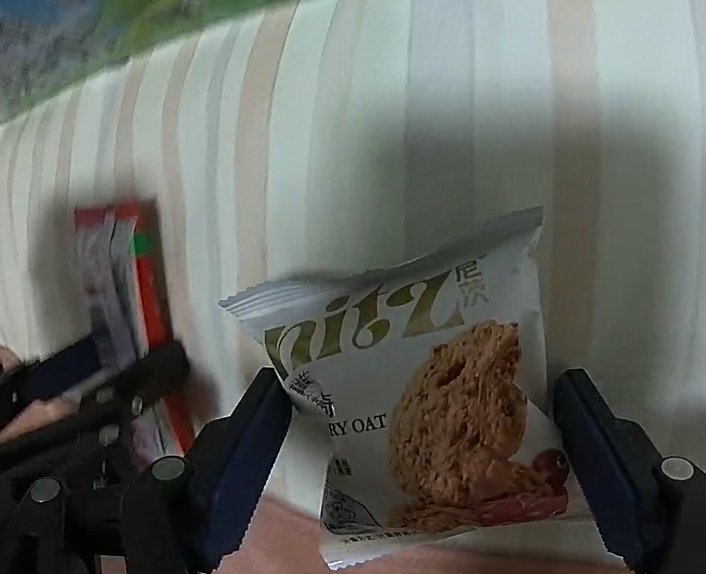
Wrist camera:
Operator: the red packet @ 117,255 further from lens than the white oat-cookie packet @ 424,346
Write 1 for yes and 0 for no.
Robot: 1
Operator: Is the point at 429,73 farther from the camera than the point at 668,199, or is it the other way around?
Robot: point at 429,73
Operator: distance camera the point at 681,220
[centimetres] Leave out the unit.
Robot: 10.3
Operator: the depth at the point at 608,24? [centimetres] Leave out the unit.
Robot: 10.2
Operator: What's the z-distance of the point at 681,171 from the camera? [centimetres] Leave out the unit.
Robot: 10.1
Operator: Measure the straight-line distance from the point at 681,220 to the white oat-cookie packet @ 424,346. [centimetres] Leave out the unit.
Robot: 8.1
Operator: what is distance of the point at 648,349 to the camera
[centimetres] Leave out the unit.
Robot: 11.3
